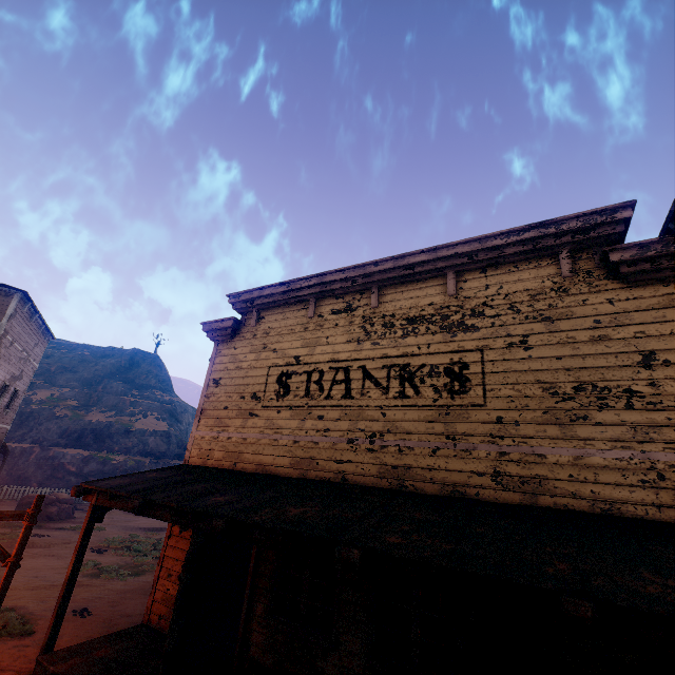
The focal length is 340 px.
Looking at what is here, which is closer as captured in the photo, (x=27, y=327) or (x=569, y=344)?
(x=569, y=344)

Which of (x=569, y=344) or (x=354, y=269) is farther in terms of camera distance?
(x=354, y=269)

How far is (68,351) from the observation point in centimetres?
5459

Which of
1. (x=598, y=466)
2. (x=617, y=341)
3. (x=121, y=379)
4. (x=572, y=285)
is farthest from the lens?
(x=121, y=379)

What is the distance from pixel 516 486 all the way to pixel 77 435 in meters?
42.9

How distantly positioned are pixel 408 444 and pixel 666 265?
188 inches

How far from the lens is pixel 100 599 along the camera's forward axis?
1070 centimetres

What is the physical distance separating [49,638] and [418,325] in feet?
29.0

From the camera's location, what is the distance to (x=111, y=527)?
2016cm

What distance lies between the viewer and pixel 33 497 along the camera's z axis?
67.6 feet

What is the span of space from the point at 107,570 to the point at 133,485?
35.6 feet

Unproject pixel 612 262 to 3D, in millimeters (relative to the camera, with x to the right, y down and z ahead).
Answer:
(4299, -1180, 5281)

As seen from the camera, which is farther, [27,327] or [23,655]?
[27,327]

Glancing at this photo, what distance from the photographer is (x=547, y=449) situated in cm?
500

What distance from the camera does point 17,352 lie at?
61.1ft

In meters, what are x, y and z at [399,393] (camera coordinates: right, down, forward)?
(1.19, 1.09, 6.50)

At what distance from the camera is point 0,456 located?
28391 millimetres

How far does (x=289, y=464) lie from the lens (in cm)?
708

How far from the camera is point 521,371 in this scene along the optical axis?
18.4ft

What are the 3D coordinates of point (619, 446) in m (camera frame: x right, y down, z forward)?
(3.88, 1.50, 4.64)

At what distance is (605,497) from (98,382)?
198ft

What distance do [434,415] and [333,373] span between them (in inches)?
92.7

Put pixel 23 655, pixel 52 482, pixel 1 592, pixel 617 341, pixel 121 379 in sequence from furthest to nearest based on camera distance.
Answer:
1. pixel 121 379
2. pixel 52 482
3. pixel 23 655
4. pixel 1 592
5. pixel 617 341
